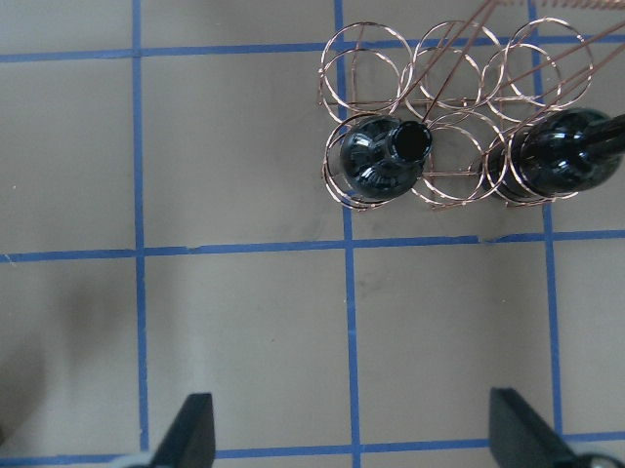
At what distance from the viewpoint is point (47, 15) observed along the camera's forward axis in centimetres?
53.5

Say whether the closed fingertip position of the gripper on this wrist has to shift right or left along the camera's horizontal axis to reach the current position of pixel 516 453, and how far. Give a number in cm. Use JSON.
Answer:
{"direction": "right", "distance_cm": 4.4}

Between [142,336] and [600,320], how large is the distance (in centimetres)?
53.6

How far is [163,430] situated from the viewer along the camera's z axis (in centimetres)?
52.3

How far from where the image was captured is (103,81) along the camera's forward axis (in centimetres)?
53.4

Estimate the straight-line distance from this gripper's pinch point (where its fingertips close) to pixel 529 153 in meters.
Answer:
0.328

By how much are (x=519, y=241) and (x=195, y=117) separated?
1.336 ft

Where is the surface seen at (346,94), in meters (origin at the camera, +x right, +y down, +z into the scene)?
(0.037, -0.166, 0.538)

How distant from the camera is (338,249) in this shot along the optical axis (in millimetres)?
532

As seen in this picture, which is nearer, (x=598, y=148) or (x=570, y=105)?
(x=598, y=148)

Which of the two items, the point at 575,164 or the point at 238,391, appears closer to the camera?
the point at 575,164

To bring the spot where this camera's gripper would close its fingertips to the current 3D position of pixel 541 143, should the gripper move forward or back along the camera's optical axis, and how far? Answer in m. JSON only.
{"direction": "forward", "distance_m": 0.229}

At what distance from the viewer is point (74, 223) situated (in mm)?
529

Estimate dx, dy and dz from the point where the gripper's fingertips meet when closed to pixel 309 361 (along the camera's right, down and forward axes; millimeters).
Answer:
(-18, 90, 367)

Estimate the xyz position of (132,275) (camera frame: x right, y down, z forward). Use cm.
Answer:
(-21.2, 4.8, 52.8)

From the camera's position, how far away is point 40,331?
1.722 ft

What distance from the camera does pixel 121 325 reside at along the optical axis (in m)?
0.526

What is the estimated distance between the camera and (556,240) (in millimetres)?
535

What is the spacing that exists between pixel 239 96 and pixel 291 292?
0.240 meters

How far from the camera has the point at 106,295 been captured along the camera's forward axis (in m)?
0.527

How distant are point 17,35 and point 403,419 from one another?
0.642m

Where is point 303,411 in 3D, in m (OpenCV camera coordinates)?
(-0.013, 0.206, 0.525)

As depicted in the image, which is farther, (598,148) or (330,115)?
(330,115)

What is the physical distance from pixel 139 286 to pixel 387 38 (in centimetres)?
41.4

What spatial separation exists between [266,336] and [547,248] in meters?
0.346
